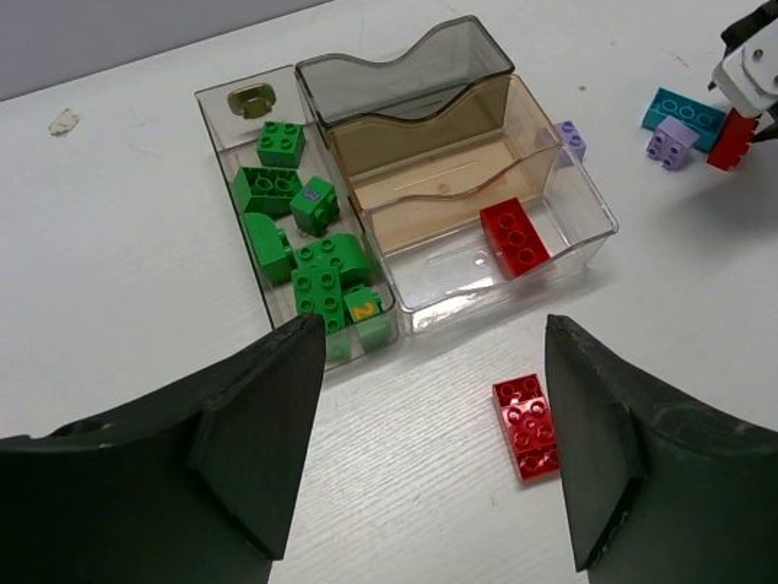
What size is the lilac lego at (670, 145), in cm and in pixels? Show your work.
Actual size: about 3.5 cm
Edges: (660, 162), (683, 125)
Apparent size = sqrt((683 - 660)^2 + (162 - 125)^2) = 44 px
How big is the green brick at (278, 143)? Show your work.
Actual size: about 3.6 cm
Edges: (259, 142), (303, 146)
Apparent size = sqrt((303 - 259)^2 + (146 - 142)^2) = 44 px
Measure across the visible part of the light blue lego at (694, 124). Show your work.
Actual size: about 6.5 cm
Edges: (650, 106), (719, 134)
Apparent size = sqrt((719 - 650)^2 + (134 - 106)^2) = 74 px
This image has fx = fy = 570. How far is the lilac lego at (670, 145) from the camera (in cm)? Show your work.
Distance = focal length * actual size / apparent size = 570 * 3.5 / 44 = 45.3 cm
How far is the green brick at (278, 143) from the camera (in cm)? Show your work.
Distance = focal length * actual size / apparent size = 570 * 3.6 / 44 = 46.6 cm
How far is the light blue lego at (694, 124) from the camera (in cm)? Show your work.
Distance = focal length * actual size / apparent size = 570 * 6.5 / 74 = 50.1 cm
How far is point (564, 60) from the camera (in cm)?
55.7
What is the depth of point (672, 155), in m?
0.48
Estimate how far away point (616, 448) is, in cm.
8.2
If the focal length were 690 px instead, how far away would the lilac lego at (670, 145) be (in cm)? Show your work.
Distance = focal length * actual size / apparent size = 690 * 3.5 / 44 = 54.9 cm
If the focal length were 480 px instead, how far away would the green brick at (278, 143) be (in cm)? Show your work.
Distance = focal length * actual size / apparent size = 480 * 3.6 / 44 = 39.3 cm
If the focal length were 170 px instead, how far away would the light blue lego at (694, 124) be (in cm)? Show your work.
Distance = focal length * actual size / apparent size = 170 * 6.5 / 74 = 14.9 cm
